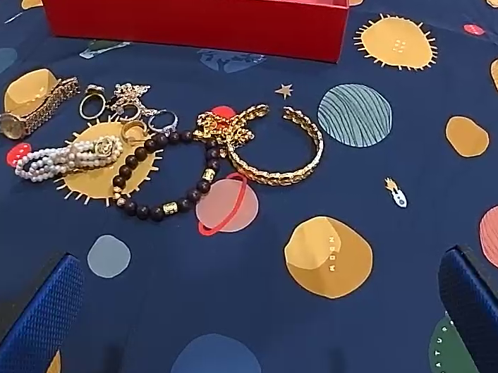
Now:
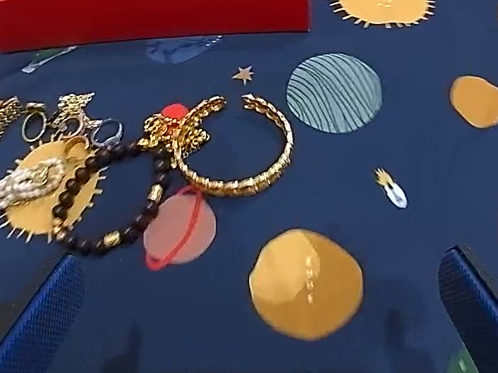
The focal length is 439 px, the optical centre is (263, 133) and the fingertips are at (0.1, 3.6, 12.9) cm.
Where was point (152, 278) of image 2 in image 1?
[203, 243]
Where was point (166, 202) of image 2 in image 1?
[216, 183]
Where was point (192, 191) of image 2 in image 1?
[238, 177]
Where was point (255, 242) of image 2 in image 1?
[290, 222]
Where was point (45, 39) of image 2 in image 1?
[100, 31]
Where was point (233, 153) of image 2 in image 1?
[273, 151]
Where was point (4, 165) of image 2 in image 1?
[62, 135]
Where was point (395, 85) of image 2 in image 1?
[402, 116]
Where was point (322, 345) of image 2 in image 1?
[340, 304]
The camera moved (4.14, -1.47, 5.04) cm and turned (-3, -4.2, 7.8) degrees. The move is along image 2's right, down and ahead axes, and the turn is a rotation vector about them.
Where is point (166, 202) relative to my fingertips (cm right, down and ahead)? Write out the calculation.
Same point in image 1: (216, 183)
Lens distortion: small
With the camera's turn undone = (216, 183) rotated by (3, 4.2, -7.8) degrees = (254, 163)
Parallax in x = 254 - 166 = 88 px
Pixels from centre = 254 - 263 = -9 px
Depth = (focal length * move right - pixels from centre * move ahead) / parallax = (439 * 4.14 - (-9) * 5.04) / 88 = (1817.46 - (-45.36)) / 88 = 1862.82 / 88 = 21.2 cm
Right of the camera = (x - centre x) * depth / focal length = (166 - 263) * 21.2 / 439 = -4.7 cm
Down from the camera = (y - centre y) * depth / focal length = (202 - 133) * 21.2 / 439 = 3.3 cm
From the fingertips = (right, down, depth) - fingertips = (-4.7, 3.3, 21.2) - (0.1, 3.6, 12.9) = (-4.8, -0.3, 8.3) cm
Is that point where the fingertips would close? no
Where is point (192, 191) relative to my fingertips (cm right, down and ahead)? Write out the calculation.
Same point in image 1: (238, 177)
Lens distortion: small
With the camera's turn undone = (238, 177) rotated by (3, 4.2, -7.8) degrees = (275, 155)
Parallax in x = 275 - 192 = 83 px
Pixels from centre = 275 - 263 = 12 px
Depth = (focal length * move right - pixels from centre * move ahead) / parallax = (439 * 4.14 - 12 * 5.04) / 83 = (1817.46 - 60.48) / 83 = 1756.98 / 83 = 21.2 cm
Right of the camera = (x - centre x) * depth / focal length = (192 - 263) * 21.2 / 439 = -3.4 cm
Down from the camera = (y - centre y) * depth / focal length = (191 - 133) * 21.2 / 439 = 2.8 cm
From the fingertips = (right, down, depth) - fingertips = (-3.4, 2.8, 21.2) - (0.1, 3.6, 12.9) = (-3.5, -0.8, 8.3) cm
Is that point where the fingertips would close? no
